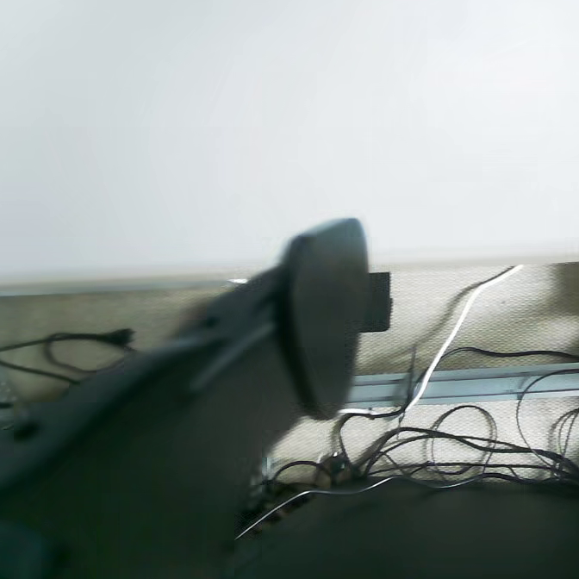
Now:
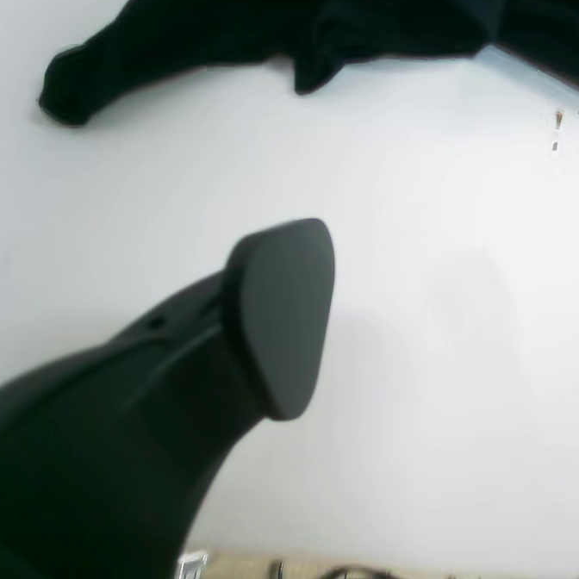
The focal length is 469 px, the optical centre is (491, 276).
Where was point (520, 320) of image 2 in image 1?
[531, 47]
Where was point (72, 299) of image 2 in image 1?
[112, 98]
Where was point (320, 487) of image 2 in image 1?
[371, 213]
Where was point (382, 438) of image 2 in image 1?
[419, 166]
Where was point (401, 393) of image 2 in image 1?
[429, 127]
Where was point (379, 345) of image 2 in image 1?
[403, 90]
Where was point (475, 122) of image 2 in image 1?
out of view
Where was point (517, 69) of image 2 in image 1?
out of view
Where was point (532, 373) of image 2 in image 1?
[547, 92]
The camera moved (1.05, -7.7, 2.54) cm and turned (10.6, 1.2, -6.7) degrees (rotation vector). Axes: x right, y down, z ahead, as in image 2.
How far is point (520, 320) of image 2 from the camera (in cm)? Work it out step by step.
In image 1: (531, 47)
Lens distortion: small
Corrected for the turn = (531, 47) rotated by (-10.6, -1.2, 6.7) degrees = (539, 152)
Parallax in y = 152 - 320 = -168 px
Pixels from centre = 152 - 276 = -124 px
Depth = (focal length * move down - pixels from centre * move ahead) / parallax = (469 * (-7.7) - (-124) * 2.54) / (-168) = (-3611.3 - (-314.96)) / (-168) = -3296.34 / (-168) = 19.6 cm
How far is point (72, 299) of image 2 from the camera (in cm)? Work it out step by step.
In image 1: (112, 98)
Lens distortion: too large to triangulate
Estimated depth ≈ 21.4 cm
